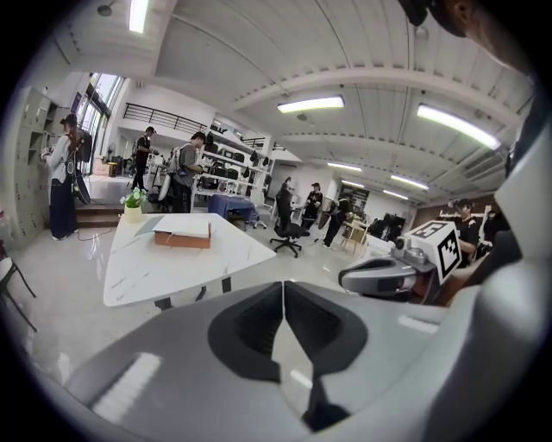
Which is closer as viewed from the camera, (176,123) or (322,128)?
(322,128)

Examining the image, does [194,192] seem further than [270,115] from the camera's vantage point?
No

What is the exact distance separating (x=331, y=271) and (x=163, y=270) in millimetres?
2392

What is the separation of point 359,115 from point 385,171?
10.435 feet

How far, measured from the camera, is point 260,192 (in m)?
3.61

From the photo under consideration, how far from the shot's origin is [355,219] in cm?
338.0

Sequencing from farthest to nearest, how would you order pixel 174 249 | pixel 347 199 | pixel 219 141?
pixel 347 199
pixel 219 141
pixel 174 249

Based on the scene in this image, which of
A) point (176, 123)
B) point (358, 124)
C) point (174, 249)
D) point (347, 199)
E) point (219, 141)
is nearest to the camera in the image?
point (174, 249)

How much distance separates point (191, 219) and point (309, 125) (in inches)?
143.52

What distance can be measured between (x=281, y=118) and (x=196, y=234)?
12.146 feet

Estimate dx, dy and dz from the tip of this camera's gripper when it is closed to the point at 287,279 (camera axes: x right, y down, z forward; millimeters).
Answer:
(117, 759, 1566)

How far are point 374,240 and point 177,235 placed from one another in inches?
89.54

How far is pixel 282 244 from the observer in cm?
240.6

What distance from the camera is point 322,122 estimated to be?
2580 mm

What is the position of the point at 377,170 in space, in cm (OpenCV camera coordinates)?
(372.6, -185.6, 404.5)

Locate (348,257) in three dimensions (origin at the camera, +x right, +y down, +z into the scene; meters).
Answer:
(1.734, 0.950, 2.954)

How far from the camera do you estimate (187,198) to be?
1828 mm

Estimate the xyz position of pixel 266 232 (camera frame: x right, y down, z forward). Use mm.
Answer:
(-284, 322, 3187)

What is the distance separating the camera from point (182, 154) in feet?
5.02

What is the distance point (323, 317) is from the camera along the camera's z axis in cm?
6.7

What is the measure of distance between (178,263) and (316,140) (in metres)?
4.15

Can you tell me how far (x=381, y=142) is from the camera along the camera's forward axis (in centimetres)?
235.2

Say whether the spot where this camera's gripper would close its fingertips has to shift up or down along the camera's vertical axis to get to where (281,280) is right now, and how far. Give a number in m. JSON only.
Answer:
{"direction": "down", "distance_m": 0.750}

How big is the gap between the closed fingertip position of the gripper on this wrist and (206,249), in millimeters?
552

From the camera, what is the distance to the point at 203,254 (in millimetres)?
498

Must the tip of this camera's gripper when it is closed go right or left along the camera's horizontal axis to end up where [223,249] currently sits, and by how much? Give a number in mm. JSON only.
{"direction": "left", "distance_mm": 267}
